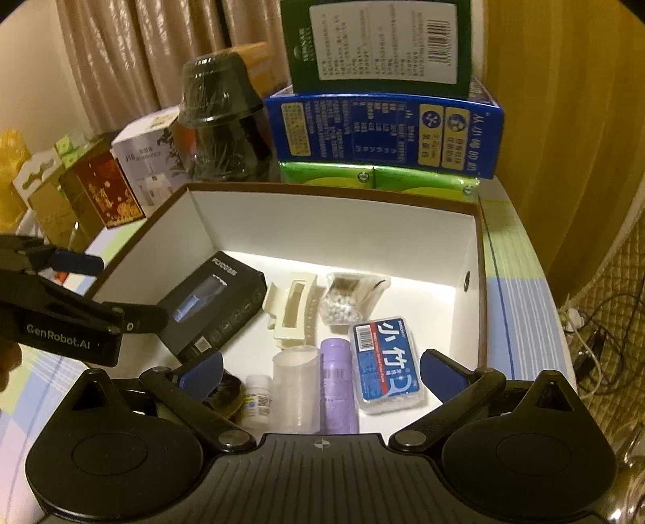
farthest of the small white bottle at x=258, y=396 and the black FLYCO shaver box at x=217, y=306:
The black FLYCO shaver box.
farthest of the open white storage box at x=322, y=225 and the purple tube at x=336, y=387:
The open white storage box.
farthest of the cream hair clip at x=292, y=310 and pixel x=533, y=195:
Pixel x=533, y=195.
farthest of the blue floss-pick case at x=384, y=364 and pixel x=500, y=313:
Pixel x=500, y=313.
farthest of pixel x=527, y=306 and pixel x=200, y=202:
Pixel x=200, y=202.
